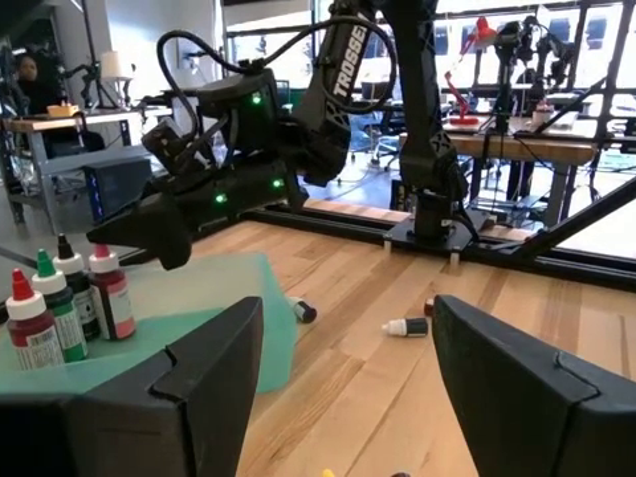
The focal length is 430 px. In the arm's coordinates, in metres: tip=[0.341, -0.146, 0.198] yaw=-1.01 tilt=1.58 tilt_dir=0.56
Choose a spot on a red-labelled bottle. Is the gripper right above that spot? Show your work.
Red-labelled bottle: at (33, 333)
Spot straight below the gripper: below the picture
Gap right in the picture ~ -0.242 m
Gap up in the picture ~ 0.215 m
Picture right, in the arm's axes = (cos(yaw), sin(yaw)) = (cos(-1.01), sin(-1.01)) = (0.532, -0.847)
Picture up, in the arm's axes = (-sin(yaw), cos(yaw)) = (0.847, 0.532)
Move = gap right * picture right + gap up * picture up = -0.242 * (0.532, -0.847) + 0.215 * (0.847, 0.532) = (0.053, 0.319) m
Target = tip + move = (0.341, -0.146) + (0.053, 0.319) = (0.394, 0.173) m
Distance to move = sqrt(0.053**2 + 0.319**2) = 0.323 m
Lined up (within 0.02 m)? 0.323 >= 0.02, so no
